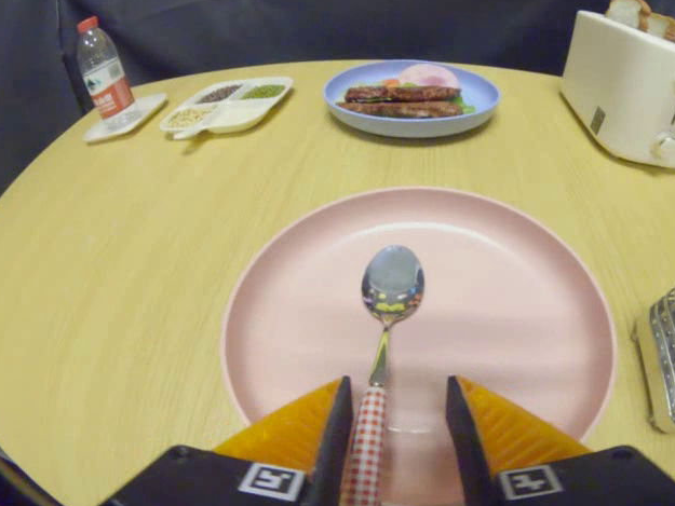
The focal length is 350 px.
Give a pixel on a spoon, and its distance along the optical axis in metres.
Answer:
[382,344], 0.168 metres

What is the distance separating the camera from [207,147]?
353mm

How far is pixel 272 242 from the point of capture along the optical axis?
7.67 inches

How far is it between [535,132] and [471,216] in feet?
0.69

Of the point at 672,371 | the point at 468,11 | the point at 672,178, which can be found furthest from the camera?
the point at 468,11

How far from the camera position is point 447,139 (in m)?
0.32

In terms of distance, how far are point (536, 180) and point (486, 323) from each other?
0.17 meters

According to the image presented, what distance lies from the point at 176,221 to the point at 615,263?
0.34 m

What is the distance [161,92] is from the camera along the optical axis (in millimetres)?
543

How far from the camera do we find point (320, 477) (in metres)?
0.08

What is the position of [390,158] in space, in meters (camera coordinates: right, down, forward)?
(0.046, -0.098, 0.300)

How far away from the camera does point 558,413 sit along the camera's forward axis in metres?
0.12

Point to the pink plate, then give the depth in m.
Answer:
[510,302], 0.174 m

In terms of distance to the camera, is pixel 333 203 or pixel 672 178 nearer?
pixel 333 203

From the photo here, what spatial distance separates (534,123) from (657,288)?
268mm

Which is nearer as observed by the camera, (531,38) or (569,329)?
(569,329)

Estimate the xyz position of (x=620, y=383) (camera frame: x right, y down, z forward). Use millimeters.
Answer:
(149, 89, 131)

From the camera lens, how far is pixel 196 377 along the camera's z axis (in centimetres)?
17.2

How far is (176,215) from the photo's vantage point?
0.906 ft
